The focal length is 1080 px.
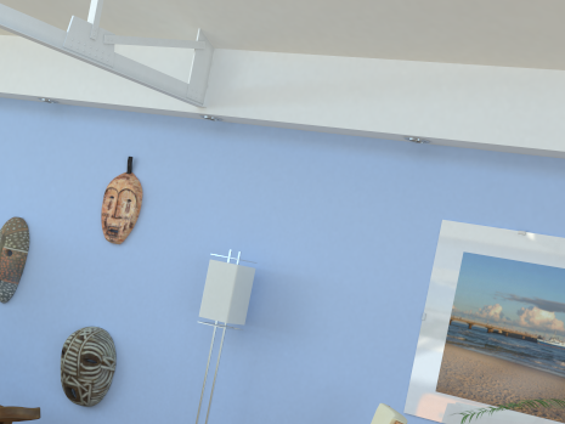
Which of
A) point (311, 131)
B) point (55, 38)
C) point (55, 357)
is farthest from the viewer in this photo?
point (55, 357)

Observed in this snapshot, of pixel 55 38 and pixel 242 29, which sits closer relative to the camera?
pixel 55 38

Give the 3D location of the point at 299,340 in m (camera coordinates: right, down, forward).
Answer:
(0.09, 0.66, 5.48)

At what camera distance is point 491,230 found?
5.07 meters

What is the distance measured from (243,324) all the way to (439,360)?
110 cm

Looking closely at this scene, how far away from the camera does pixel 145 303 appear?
5991 mm

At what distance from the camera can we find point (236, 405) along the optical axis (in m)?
5.61

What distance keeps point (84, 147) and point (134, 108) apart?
0.49 m

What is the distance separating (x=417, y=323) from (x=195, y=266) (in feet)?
4.37

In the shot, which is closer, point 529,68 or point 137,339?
point 529,68

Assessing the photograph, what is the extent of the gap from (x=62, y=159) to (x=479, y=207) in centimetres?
262

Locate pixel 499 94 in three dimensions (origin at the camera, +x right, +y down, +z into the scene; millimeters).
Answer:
(966, -522, 4941)

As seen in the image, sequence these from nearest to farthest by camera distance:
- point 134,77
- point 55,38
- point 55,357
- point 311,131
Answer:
point 55,38
point 134,77
point 311,131
point 55,357

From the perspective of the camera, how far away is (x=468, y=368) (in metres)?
5.02

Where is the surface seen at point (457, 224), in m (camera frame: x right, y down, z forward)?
(0.82, 0.06, 5.15)

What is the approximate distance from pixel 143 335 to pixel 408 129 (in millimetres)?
1924

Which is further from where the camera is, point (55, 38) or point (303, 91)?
point (303, 91)

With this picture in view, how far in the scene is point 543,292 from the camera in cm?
491

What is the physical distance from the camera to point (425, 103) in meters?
5.11

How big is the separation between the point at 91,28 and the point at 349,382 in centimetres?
210

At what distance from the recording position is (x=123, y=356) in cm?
602

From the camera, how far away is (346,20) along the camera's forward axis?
16.6 ft

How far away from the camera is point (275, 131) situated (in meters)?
5.73
